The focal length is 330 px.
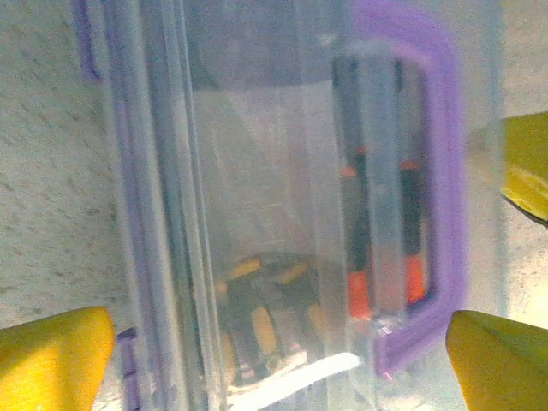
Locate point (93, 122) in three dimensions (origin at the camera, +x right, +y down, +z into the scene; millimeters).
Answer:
(-99, -46, 182)

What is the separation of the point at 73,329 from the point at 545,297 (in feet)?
1.615

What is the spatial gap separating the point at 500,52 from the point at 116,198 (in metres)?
0.385

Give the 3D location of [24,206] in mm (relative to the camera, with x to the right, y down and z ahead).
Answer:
(-129, 1, 170)

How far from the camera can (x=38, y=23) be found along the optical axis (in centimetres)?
16.9

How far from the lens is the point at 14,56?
16.6cm

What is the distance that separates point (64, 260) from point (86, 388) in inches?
4.60

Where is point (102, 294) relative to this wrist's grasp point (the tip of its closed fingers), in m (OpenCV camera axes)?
(-0.099, 0.016, 0.095)

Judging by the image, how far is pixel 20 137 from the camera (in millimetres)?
168

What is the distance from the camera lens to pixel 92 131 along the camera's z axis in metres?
0.182

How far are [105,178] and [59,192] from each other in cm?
2.4

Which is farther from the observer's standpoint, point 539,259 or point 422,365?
point 539,259

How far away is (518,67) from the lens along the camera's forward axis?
35.1 centimetres

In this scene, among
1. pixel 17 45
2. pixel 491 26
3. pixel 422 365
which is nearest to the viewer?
pixel 17 45

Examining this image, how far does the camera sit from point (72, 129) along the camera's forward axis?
178 millimetres

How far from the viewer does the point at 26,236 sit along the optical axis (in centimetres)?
17.1

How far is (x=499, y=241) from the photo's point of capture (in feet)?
1.142

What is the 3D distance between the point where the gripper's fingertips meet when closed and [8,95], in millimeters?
177

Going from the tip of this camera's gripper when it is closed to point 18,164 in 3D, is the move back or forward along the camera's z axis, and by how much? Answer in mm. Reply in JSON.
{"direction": "forward", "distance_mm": 75}

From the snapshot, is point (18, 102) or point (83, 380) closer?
point (83, 380)

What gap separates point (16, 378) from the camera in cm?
6.2

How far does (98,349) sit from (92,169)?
0.123 metres

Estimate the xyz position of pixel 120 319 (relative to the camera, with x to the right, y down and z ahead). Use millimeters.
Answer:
(-89, 67, 192)

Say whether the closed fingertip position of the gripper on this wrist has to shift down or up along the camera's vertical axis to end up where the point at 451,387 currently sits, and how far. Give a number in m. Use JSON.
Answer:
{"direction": "down", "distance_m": 0.145}

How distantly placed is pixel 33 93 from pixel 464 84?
13.46 inches

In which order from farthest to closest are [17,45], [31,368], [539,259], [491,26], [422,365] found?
[539,259], [491,26], [422,365], [17,45], [31,368]

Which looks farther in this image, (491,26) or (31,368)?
(491,26)
